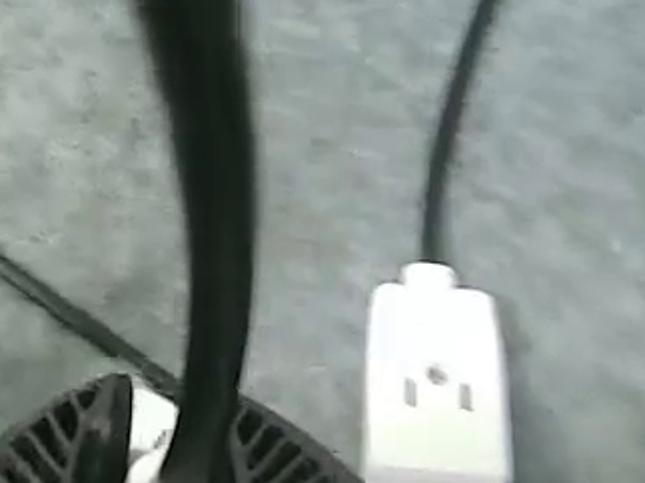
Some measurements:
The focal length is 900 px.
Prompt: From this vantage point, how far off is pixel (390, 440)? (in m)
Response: about 0.199 metres

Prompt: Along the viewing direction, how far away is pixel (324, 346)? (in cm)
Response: about 23.2 centimetres

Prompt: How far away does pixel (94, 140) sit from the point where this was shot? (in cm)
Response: about 25.7 centimetres

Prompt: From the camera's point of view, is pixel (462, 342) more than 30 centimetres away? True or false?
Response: false

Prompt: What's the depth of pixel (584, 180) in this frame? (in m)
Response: about 0.253 metres

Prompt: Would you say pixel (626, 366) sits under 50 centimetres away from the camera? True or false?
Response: true

